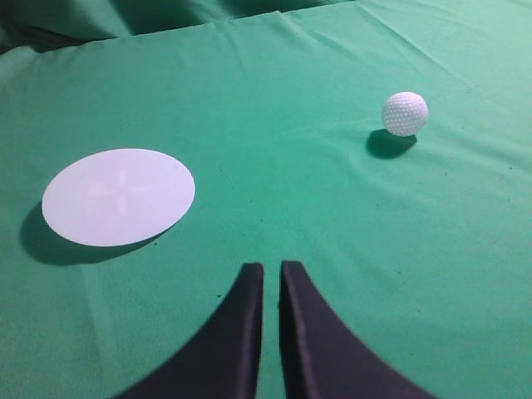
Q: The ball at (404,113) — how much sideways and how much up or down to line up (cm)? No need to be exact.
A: Right 12 cm and up 0 cm.
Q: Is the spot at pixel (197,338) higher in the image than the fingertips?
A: No.
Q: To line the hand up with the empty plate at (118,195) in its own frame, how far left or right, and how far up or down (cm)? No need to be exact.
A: Left 13 cm and down 6 cm.
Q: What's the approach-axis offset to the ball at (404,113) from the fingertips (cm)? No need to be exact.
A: 25 cm.
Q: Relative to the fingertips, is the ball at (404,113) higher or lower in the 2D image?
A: Higher.
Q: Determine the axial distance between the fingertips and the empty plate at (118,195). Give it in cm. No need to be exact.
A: 21 cm.
